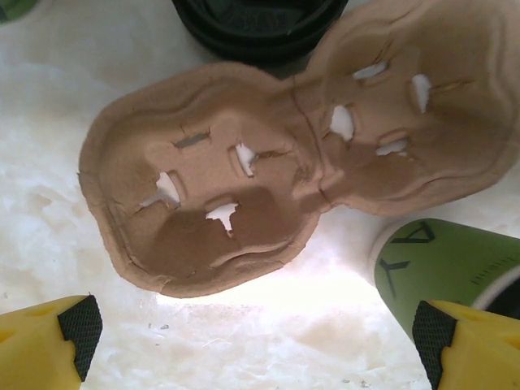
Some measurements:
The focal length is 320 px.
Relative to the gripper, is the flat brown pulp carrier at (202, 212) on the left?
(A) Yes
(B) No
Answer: (A) Yes
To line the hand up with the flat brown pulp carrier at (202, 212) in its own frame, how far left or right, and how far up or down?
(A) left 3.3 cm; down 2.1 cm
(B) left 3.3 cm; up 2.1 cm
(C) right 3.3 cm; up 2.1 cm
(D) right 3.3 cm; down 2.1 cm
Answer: (A) left 3.3 cm; down 2.1 cm
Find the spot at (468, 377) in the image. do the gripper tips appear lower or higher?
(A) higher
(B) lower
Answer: (A) higher
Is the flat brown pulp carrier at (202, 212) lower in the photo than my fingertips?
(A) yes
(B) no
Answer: (B) no
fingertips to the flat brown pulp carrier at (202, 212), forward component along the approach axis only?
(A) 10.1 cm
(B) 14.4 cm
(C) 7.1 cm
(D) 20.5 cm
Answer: (A) 10.1 cm
